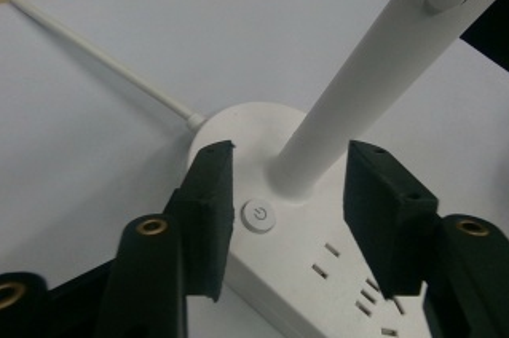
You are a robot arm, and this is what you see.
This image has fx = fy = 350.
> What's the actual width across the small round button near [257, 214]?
Approx. 1.6 cm.
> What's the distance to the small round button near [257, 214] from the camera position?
Approx. 15.5 cm.
